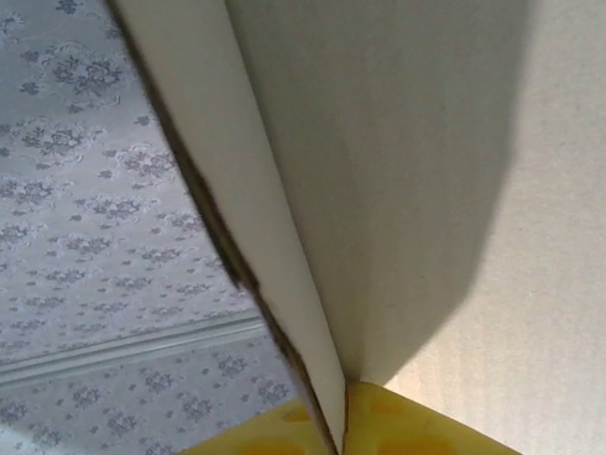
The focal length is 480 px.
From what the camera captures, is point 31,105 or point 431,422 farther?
point 31,105

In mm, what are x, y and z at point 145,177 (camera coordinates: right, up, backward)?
(-161, 52, -509)

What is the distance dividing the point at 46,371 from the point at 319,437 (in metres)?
0.960

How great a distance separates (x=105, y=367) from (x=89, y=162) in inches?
20.86

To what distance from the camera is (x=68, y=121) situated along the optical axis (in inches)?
17.03

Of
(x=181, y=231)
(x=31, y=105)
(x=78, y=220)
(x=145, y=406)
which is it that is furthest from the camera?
(x=145, y=406)

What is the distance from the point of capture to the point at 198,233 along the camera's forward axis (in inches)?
24.22

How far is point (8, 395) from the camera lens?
0.887 m

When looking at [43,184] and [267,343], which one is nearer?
[43,184]

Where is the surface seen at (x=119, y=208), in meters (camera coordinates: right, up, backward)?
(-0.202, 0.021, -0.549)

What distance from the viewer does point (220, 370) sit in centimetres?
84.3

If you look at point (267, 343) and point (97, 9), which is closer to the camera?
point (97, 9)

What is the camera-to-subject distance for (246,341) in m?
0.859

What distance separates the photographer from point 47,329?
78.9 centimetres

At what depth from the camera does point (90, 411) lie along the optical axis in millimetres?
848

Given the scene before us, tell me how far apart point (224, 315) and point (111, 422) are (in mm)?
257

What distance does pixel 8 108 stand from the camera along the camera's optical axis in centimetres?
41.1

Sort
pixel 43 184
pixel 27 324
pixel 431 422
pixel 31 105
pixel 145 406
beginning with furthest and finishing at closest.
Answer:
pixel 145 406 > pixel 27 324 > pixel 43 184 > pixel 31 105 > pixel 431 422

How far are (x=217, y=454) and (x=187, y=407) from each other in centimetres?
82.0

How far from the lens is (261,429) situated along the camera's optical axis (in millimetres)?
74

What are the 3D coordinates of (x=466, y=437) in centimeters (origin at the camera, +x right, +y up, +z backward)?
(2.4, -3.1, -6.9)

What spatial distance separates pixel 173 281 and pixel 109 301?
108 mm

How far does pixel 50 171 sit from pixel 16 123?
0.217 ft
